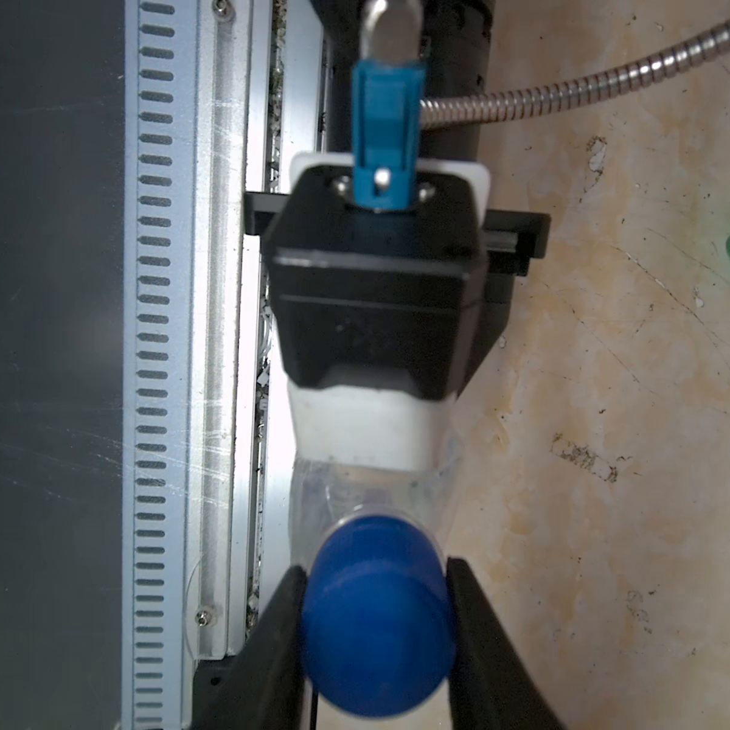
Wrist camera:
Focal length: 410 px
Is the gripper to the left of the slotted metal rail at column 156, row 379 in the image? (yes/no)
no
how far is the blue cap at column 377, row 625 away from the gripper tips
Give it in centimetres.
2.1
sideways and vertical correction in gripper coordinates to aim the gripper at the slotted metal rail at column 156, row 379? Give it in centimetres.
left by 14.1 / down by 3.8
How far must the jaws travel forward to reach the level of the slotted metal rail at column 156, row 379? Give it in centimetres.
16.2
